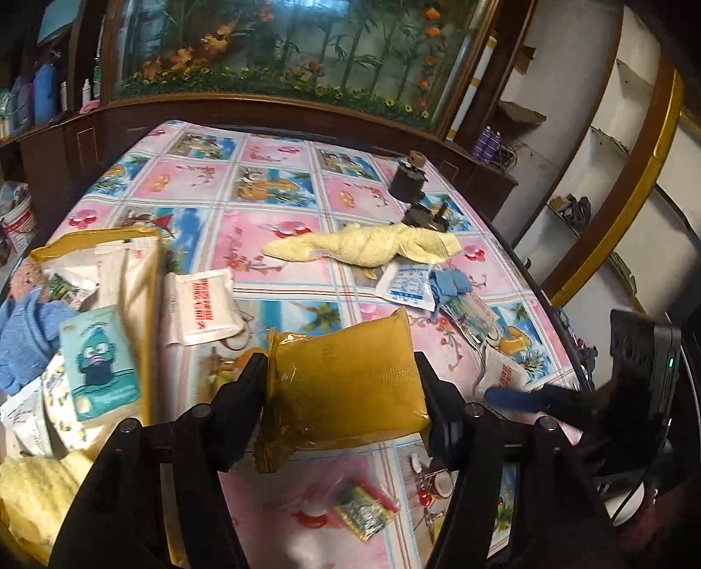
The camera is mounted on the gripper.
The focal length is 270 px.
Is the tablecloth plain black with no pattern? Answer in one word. No
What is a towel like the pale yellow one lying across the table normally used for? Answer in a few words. Drying or wiping things
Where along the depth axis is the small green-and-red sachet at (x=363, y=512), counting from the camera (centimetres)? 14.3 centimetres
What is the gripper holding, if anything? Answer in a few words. A gold packet
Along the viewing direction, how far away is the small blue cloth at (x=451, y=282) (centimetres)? 29.6 centimetres
